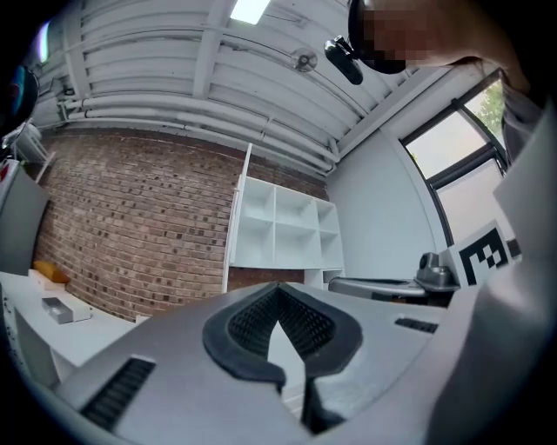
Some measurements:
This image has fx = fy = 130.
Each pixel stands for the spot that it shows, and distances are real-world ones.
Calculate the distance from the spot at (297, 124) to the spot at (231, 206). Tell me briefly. About 137.2 centimeters, straight-line.
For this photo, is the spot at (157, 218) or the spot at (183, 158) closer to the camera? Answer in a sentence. The spot at (157, 218) is the nearer one.
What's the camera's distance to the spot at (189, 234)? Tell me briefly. Somewhere near 93.0 centimeters.
